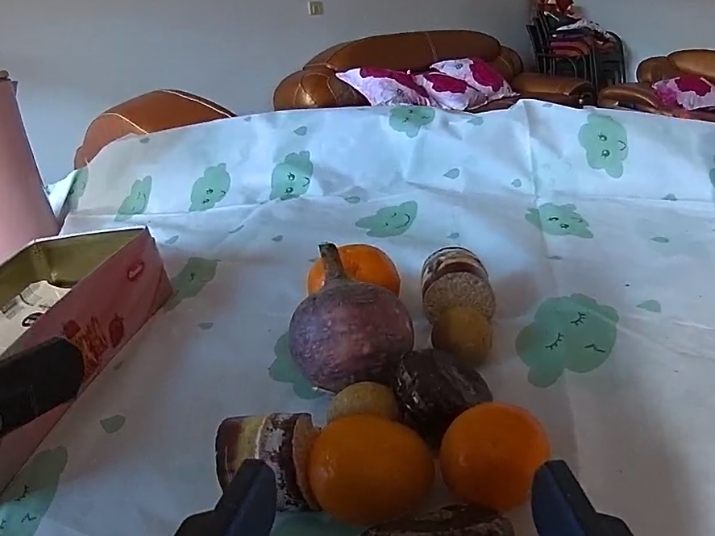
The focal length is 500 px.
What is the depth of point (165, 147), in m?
0.48
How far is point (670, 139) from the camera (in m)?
0.36
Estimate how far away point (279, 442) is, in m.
0.15
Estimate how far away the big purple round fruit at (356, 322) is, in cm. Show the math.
True size ≈ 4.6 cm
Opposite edges: (329, 391), (372, 283)
Size in the image = sqrt((372 - 329)^2 + (391 - 283)^2) = 116 px
Distance from the camera = focal length * true size / size in the image = 500 * 4.6 / 116 = 19.8 cm
